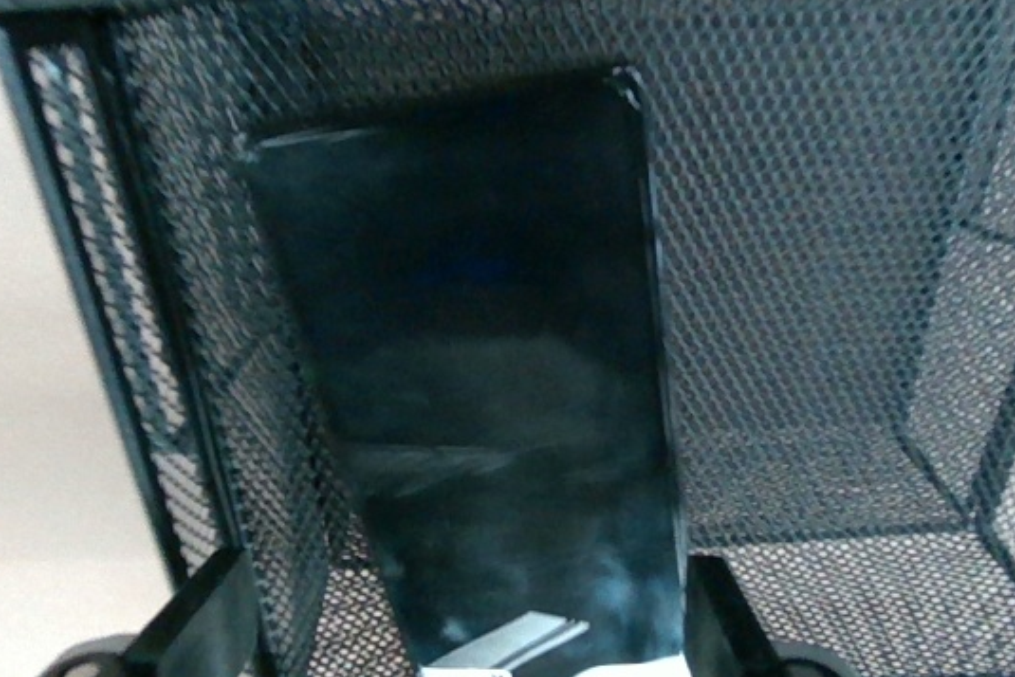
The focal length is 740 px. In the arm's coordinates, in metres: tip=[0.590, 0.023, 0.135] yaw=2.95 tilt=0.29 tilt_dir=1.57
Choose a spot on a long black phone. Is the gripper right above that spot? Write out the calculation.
Long black phone: at (482, 414)
Spot straight below the gripper: (476, 550)
Error right in the picture ≈ 0.003 m
Error up in the picture ≈ 0.038 m
Picture right, in the arm's axes = (cos(yaw), sin(yaw)) = (cos(2.95), sin(2.95)) = (-0.982, 0.190)
Picture up, in the arm's axes = (-sin(yaw), cos(yaw)) = (-0.190, -0.982)
Move = error right * picture right + error up * picture up = 0.003 * (-0.982, 0.190) + 0.038 * (-0.190, -0.982) = (-0.010, -0.037) m
New position = tip + move = (0.590, 0.023) + (-0.010, -0.037) = (0.580, -0.014) m
Length of the move = sqrt((-0.010)^2 + (-0.037)^2) = 0.038 m
Lined up (within 0.02 m)? 0.038 >= 0.02, so no
